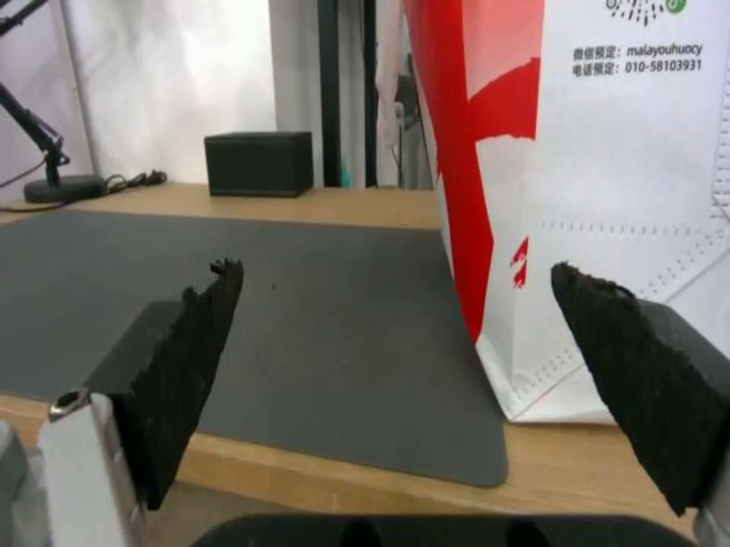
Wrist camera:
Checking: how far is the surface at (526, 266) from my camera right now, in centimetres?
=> Depth: 21.3 cm.
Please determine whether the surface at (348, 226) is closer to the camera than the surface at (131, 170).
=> yes
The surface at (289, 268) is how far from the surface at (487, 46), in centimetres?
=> The distance is about 32.2 cm.
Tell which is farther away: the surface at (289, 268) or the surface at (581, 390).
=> Looks like the surface at (289, 268).
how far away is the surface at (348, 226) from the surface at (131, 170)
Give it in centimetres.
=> It comes to 73.2 cm.
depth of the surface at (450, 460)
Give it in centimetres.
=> Depth: 21.5 cm.
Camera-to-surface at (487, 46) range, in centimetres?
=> Somewhere near 19.7 cm.
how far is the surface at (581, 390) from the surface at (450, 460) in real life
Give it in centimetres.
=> Just about 8.7 cm.
